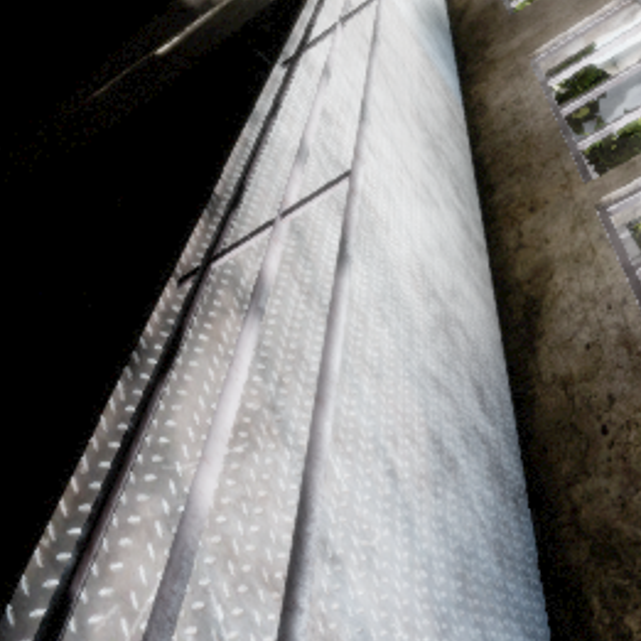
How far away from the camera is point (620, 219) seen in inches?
244

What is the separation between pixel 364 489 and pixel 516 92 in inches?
281

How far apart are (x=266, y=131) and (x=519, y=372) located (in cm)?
270

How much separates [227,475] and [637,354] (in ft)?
10.6

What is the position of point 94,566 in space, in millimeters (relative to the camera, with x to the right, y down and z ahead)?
(-474, 510, 1646)

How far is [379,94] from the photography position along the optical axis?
238 inches

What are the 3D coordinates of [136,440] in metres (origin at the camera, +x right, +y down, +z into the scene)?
(-0.41, 0.26, 1.72)

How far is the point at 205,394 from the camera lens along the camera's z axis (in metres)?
2.26

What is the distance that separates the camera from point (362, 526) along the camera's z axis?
8.78 feet

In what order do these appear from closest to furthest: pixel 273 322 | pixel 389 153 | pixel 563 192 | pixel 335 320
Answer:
pixel 335 320, pixel 273 322, pixel 389 153, pixel 563 192

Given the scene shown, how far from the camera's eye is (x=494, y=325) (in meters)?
5.62

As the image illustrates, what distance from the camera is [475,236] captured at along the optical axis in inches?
257

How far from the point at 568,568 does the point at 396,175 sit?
2.69 metres

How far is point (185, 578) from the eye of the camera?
126 centimetres

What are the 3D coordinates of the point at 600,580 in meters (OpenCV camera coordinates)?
(1.29, 1.20, 3.72)

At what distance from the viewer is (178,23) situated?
19.8 feet

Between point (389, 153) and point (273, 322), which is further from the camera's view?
point (389, 153)

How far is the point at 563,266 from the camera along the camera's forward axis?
5.77 metres

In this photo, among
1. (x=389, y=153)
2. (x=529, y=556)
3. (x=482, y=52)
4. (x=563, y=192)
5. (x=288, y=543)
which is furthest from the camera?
(x=482, y=52)

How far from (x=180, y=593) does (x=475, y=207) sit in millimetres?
6294

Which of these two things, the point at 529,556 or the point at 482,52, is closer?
the point at 529,556

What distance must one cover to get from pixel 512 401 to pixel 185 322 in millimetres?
3358

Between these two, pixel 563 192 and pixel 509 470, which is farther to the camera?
pixel 563 192
